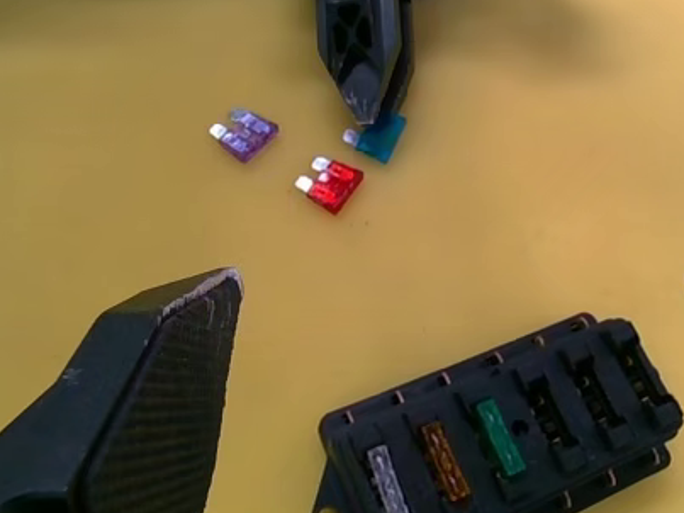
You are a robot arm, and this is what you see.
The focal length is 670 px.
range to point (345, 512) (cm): 17.9
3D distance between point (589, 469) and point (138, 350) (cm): 14.0
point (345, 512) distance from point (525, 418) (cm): 5.4
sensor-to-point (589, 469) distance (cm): 17.2
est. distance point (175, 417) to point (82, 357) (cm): 1.3
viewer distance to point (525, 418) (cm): 17.7
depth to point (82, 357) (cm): 7.3
